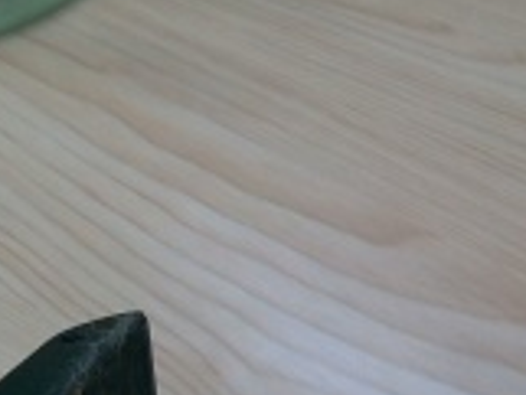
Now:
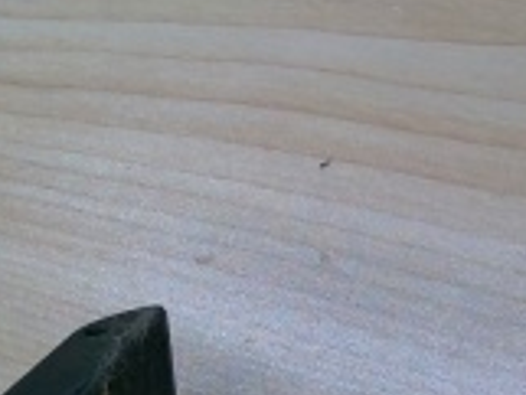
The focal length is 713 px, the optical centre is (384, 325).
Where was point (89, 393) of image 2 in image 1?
on the gripper
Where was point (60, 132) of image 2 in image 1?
out of view
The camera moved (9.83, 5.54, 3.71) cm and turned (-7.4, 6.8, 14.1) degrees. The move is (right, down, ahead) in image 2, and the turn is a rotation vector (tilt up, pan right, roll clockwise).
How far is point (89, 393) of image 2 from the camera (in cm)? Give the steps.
In image 1: it moves with the camera, so can't triangulate
Depth by eye ≈ 7.2 cm
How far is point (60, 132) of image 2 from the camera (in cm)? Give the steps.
In image 1: out of view, so can't triangulate
Depth by eye ≈ 13.1 cm
